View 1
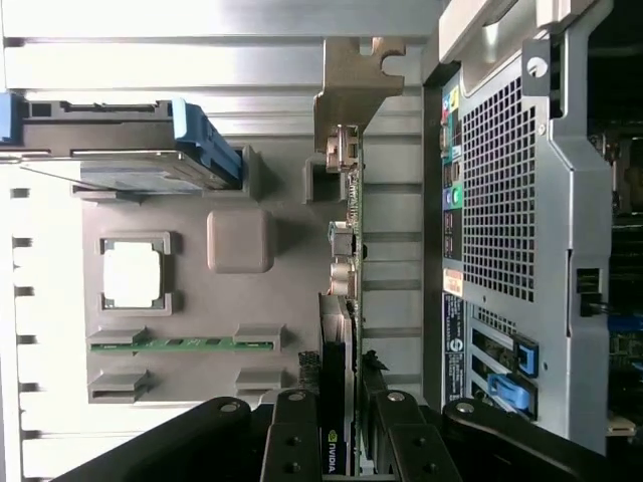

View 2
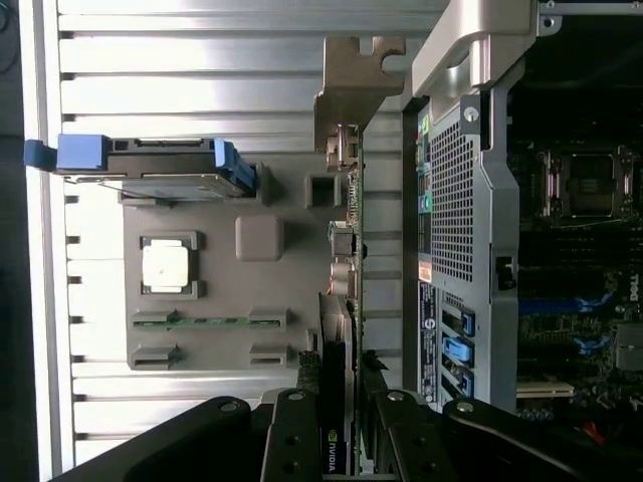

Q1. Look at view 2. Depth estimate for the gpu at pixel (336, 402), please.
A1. I'd say 5.1 inches.

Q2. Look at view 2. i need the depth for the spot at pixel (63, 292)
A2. Maybe 15.4 inches.

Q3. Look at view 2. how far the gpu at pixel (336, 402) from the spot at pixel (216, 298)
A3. I'd say 11.0 inches.

